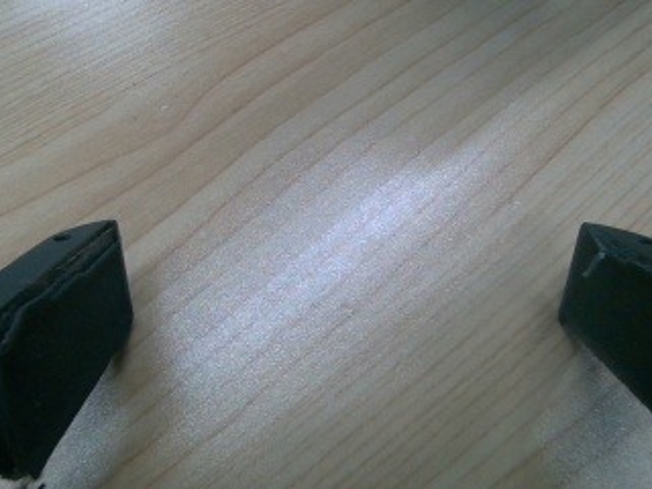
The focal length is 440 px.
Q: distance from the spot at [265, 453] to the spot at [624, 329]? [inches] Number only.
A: 2.7
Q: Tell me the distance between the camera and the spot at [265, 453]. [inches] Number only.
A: 3.4
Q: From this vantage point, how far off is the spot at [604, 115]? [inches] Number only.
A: 4.8
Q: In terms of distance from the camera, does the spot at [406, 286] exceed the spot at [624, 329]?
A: Yes
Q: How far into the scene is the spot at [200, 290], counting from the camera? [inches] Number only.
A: 3.9
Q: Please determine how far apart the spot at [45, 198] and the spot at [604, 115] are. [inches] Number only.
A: 5.8
